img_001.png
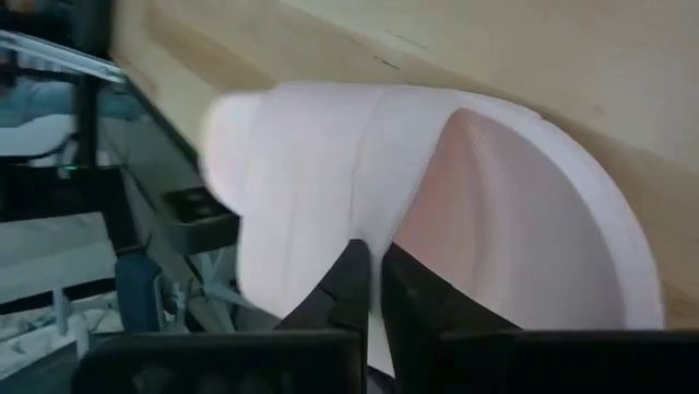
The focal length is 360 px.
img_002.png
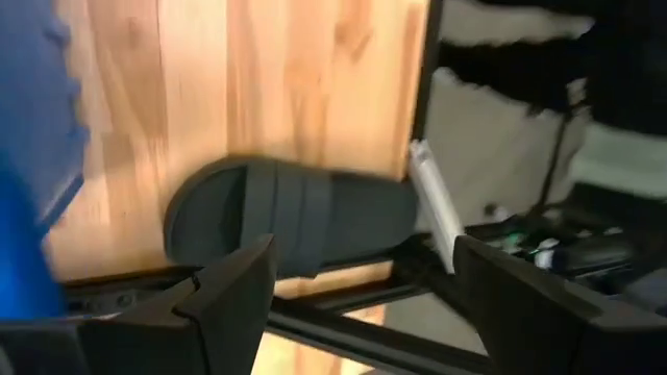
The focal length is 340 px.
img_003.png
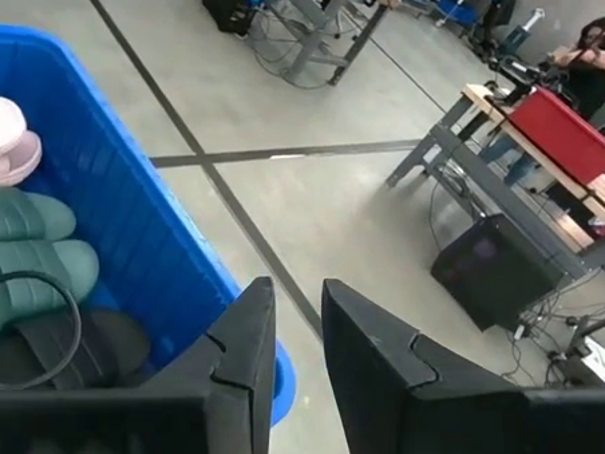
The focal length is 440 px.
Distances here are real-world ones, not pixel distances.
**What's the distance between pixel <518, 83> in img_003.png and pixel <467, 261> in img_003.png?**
Approx. 1.133 meters

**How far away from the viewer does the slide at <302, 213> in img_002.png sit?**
Approx. 0.283 meters

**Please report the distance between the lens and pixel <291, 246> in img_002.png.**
Approx. 0.283 meters

